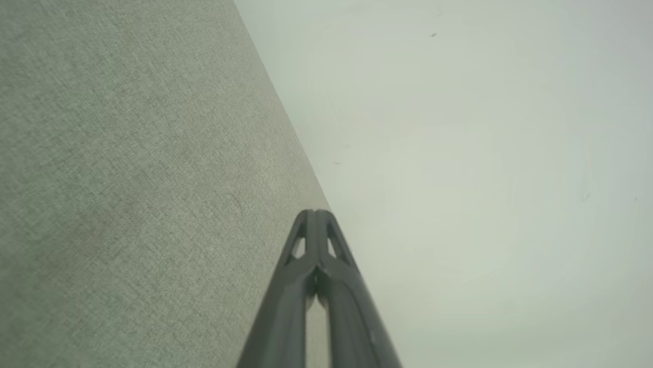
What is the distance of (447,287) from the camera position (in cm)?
85.3

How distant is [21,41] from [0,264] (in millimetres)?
96

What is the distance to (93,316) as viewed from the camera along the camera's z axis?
0.118 m

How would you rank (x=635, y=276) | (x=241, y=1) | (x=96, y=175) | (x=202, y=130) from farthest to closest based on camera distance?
1. (x=635, y=276)
2. (x=241, y=1)
3. (x=202, y=130)
4. (x=96, y=175)

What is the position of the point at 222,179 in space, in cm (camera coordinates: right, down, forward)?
(-8.0, -0.4, 22.6)

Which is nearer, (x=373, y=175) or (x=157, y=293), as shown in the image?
(x=157, y=293)

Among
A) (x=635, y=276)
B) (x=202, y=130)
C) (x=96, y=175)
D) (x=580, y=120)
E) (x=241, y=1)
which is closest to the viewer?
(x=96, y=175)

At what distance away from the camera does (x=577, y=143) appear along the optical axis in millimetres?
628

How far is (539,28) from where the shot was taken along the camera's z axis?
53.6cm

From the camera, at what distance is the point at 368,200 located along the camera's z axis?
72.4 centimetres

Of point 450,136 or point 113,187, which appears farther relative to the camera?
point 450,136

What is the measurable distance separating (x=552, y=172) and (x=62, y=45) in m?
0.804

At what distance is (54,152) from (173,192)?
0.064 meters

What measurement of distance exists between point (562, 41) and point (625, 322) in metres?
0.897

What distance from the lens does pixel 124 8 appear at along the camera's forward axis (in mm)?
183

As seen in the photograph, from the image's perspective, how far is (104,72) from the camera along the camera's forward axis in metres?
0.155

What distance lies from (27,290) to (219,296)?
10.5 centimetres

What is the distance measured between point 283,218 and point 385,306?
73.3 centimetres

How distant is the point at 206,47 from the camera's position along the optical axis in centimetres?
26.8

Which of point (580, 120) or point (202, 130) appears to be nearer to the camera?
point (202, 130)

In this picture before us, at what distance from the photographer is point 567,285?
2.674 ft

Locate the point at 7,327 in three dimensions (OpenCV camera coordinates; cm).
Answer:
(-11.5, 5.2, 9.1)

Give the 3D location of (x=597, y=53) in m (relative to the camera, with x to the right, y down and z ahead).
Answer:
(0.470, -0.226, 0.547)
